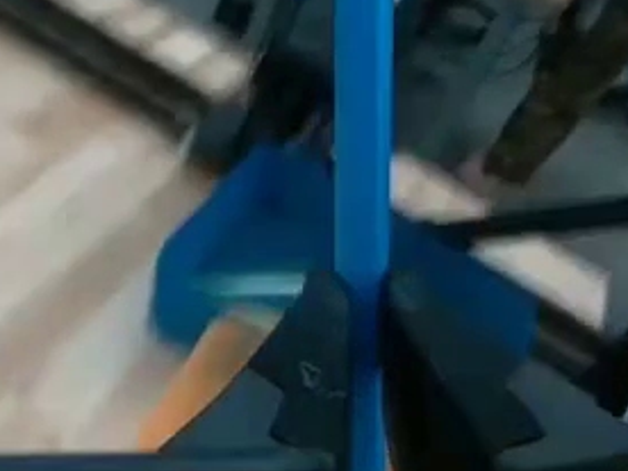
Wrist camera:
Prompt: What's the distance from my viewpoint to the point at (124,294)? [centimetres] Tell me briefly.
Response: Roughly 51.7 centimetres from the viewpoint.

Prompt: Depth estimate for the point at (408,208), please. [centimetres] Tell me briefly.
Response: Approximately 73.9 centimetres.

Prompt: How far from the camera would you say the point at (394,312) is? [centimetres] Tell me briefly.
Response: Approximately 9.2 centimetres.

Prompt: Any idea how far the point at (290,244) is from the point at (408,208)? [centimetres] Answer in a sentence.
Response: It's about 16.5 centimetres.

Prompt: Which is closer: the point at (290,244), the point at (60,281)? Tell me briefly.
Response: The point at (60,281).

